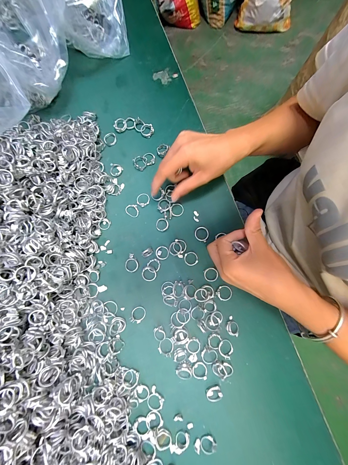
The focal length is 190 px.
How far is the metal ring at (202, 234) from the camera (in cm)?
29.7
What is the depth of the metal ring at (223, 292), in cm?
28.1
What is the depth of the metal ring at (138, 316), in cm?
27.8
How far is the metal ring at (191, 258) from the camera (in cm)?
29.1
